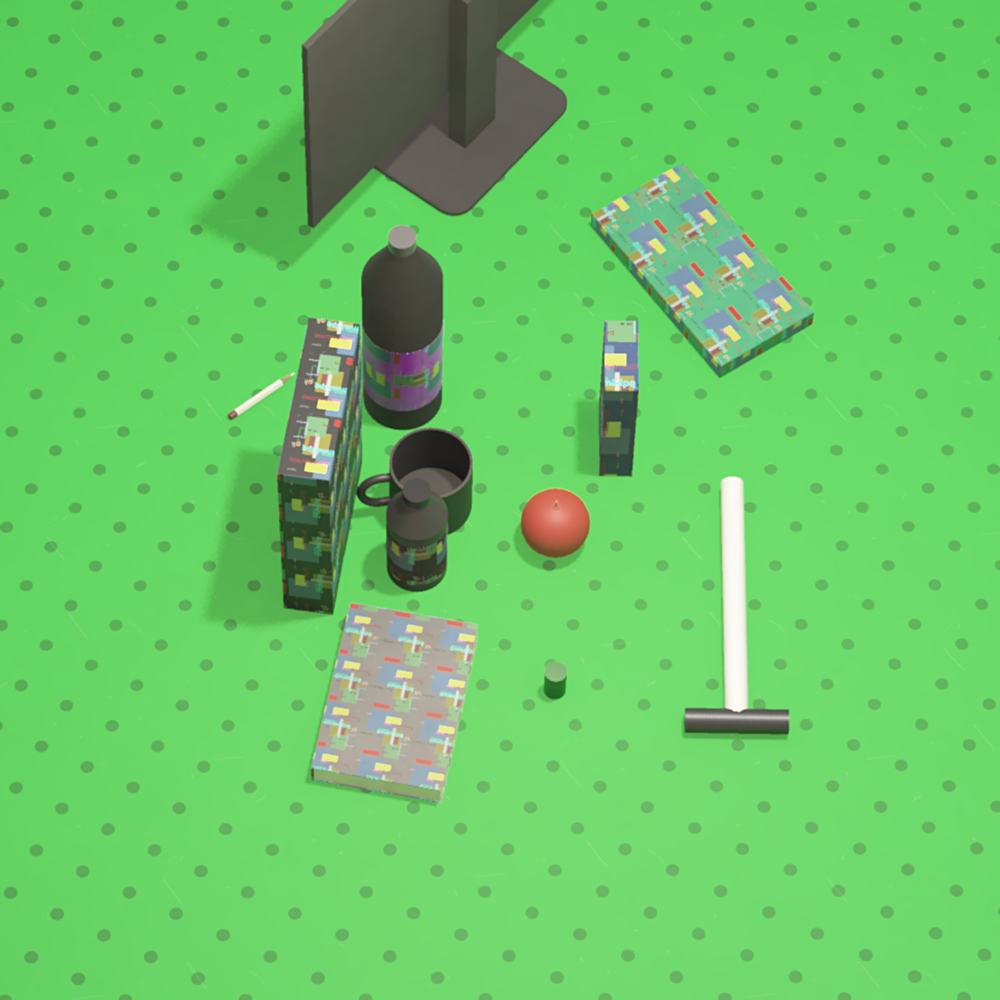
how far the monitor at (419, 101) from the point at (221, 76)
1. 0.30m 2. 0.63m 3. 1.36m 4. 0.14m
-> 1.
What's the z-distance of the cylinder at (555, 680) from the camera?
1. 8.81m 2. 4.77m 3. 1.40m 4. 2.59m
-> 2.
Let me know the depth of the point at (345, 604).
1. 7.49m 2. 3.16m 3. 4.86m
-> 3.
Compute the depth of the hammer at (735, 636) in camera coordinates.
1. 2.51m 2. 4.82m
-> 2.
